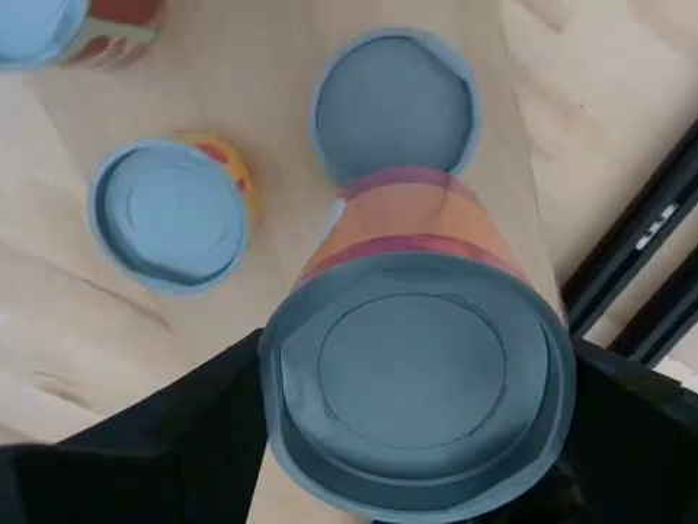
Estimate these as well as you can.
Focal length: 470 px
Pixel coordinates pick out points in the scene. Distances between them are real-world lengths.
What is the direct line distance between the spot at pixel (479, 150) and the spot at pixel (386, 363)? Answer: 15.6 centimeters.
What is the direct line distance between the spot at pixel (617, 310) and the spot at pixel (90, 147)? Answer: 30.6 centimeters.
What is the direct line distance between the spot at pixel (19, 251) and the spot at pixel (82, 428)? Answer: 13.0 centimeters.
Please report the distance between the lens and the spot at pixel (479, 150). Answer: 22.0 centimeters.
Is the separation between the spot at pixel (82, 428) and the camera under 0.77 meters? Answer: Yes.
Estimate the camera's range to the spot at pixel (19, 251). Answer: 28.6 centimeters.
